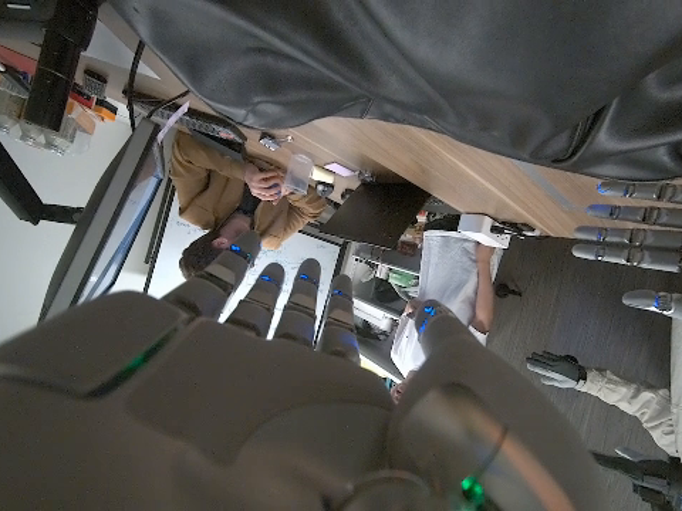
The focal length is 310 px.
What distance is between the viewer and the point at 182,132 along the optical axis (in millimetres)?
1097

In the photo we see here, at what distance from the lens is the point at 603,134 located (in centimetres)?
22.0

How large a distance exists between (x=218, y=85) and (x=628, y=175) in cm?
34.3

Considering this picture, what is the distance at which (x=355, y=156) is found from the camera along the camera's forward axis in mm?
704

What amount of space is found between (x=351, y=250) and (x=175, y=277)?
116.3 cm

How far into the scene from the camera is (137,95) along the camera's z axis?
2.828 ft

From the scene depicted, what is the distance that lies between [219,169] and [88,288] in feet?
2.295

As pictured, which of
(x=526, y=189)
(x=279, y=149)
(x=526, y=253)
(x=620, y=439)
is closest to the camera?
(x=526, y=189)

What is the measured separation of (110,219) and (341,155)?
1.482 feet

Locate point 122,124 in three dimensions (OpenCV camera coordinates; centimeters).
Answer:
(-116.6, -65.0, 175.6)

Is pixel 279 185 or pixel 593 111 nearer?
pixel 593 111

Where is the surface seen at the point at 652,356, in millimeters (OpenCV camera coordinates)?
(1398, 421, 1347)

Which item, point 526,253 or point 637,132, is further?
point 526,253

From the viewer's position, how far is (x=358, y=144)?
0.588 m

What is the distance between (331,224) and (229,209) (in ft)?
1.865

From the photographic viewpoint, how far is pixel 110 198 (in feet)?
1.575

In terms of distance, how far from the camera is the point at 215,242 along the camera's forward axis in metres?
1.288

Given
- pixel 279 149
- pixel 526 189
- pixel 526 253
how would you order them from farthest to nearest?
pixel 526 253 > pixel 279 149 > pixel 526 189

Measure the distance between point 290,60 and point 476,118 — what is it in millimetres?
148

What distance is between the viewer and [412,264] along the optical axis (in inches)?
84.81

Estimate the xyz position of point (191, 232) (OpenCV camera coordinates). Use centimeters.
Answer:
(-87.0, -12.5, 187.7)

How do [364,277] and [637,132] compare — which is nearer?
[637,132]

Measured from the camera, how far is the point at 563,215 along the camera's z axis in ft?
2.020
